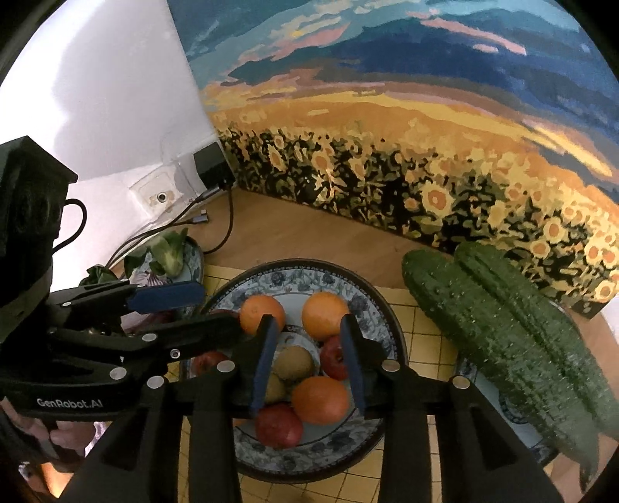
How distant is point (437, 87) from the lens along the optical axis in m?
0.103

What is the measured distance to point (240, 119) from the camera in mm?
230

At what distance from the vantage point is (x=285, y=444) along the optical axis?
114mm

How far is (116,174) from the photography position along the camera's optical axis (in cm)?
24.7

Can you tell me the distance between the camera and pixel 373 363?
3.23 inches

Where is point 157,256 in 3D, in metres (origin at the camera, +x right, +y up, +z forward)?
(-0.177, 0.003, 0.235)

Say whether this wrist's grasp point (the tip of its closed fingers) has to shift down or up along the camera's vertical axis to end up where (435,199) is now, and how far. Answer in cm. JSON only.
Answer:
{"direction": "up", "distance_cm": 8.5}

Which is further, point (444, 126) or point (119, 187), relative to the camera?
point (119, 187)

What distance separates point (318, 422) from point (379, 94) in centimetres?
21.8

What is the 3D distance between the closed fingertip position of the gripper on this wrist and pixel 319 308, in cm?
3.0

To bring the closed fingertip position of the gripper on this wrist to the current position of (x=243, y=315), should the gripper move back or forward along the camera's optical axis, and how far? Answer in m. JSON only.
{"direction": "forward", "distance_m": 0.040}

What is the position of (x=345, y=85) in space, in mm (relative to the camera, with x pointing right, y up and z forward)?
(26, 128, 139)

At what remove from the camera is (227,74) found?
0.182m

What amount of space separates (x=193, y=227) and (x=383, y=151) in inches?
10.92

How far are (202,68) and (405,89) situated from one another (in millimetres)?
228

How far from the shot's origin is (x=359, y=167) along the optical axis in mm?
194

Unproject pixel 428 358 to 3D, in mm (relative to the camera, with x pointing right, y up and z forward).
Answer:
(87, -73, 149)

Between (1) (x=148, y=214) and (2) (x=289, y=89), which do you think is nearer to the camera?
(2) (x=289, y=89)

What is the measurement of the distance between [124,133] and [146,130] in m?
0.034

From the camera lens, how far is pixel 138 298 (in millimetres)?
130

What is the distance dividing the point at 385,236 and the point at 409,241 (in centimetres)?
2.5

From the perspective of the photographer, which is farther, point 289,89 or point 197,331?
point 289,89

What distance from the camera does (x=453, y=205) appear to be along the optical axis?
0.161 metres

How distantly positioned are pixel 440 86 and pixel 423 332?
0.570 feet

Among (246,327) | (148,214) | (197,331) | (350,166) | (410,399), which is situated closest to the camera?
(410,399)

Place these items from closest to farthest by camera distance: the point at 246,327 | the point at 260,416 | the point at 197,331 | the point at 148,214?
1. the point at 197,331
2. the point at 260,416
3. the point at 246,327
4. the point at 148,214

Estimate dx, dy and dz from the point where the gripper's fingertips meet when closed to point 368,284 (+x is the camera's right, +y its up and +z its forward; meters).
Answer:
(0.043, 0.018, 0.046)
